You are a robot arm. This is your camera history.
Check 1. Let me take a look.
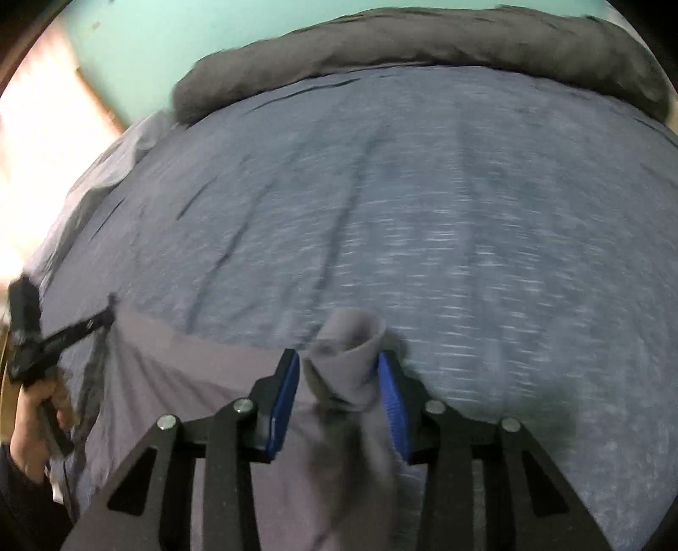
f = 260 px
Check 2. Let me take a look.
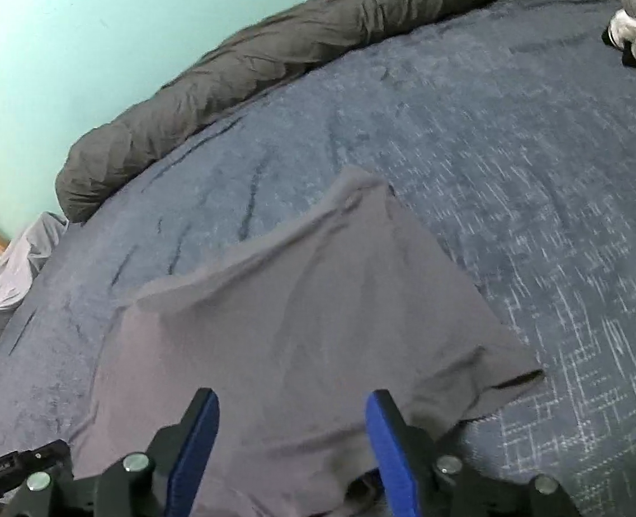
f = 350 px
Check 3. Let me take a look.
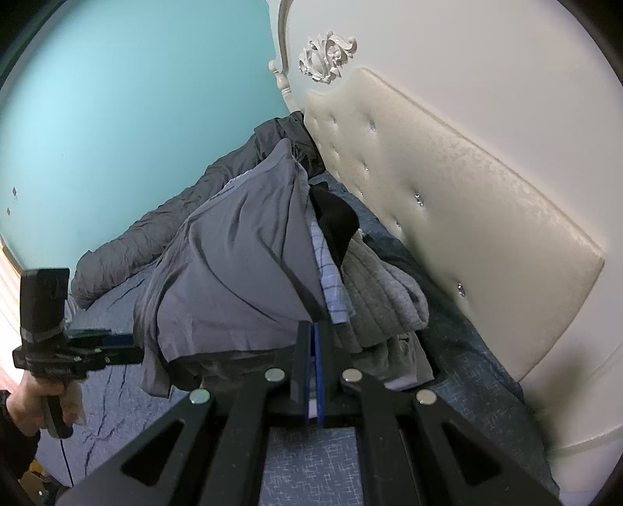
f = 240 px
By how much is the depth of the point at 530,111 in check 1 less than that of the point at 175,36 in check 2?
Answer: 69.7 cm
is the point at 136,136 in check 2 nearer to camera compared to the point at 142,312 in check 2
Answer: No
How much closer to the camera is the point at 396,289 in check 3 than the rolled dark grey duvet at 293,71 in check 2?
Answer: 60.6 cm
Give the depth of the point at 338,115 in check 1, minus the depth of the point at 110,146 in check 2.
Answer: -55.5 cm
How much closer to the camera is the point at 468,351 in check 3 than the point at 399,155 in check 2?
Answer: 7.7 cm
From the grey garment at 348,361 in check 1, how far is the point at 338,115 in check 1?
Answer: 40.2 cm
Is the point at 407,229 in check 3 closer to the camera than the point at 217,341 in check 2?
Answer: No
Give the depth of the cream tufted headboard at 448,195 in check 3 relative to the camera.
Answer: 22.4 cm
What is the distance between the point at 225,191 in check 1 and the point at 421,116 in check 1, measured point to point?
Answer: 29.2 cm
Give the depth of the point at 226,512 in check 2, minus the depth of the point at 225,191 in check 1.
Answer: -15.9 cm
